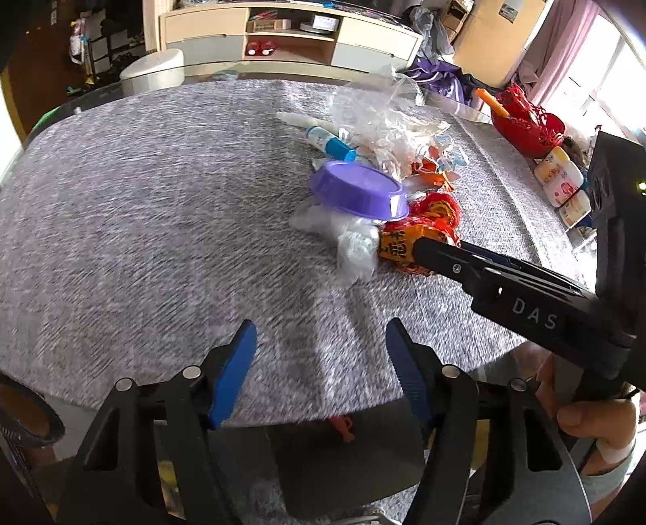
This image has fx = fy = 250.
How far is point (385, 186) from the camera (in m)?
0.164
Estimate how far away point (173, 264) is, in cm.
14.3
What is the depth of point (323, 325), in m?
0.146
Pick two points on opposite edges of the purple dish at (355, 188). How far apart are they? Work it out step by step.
Actual size: about 6.9 cm
Opposite edges: (313, 174), (407, 206)
Size in the image = sqrt((407 - 313)^2 + (206 - 174)^2) = 99 px
